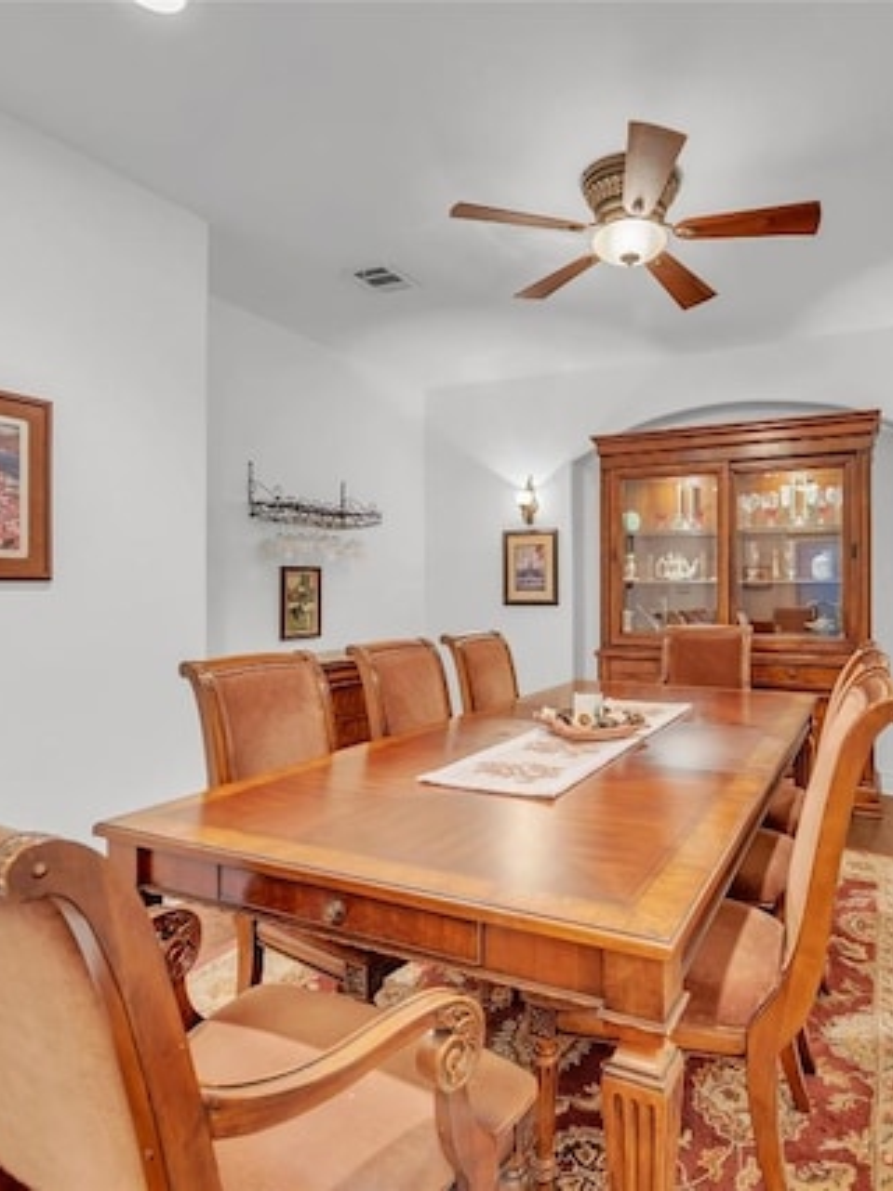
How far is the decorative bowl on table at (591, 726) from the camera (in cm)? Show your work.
Opposite edges: (537, 719), (644, 724)
Real size: about 31.4 cm
Size in the image = sqrt((644 - 537)^2 + (724 - 719)^2) = 107 px
Focal length: about 760 px
Depth = focal length * real size / size in the image = 760 * 31.4 / 107 = 223.0 cm
